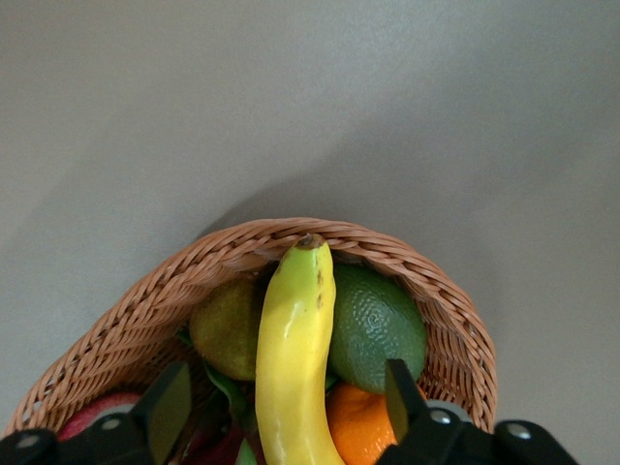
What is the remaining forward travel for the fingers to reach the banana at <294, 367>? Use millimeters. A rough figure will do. 30
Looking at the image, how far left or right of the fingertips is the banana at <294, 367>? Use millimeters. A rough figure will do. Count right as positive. +2
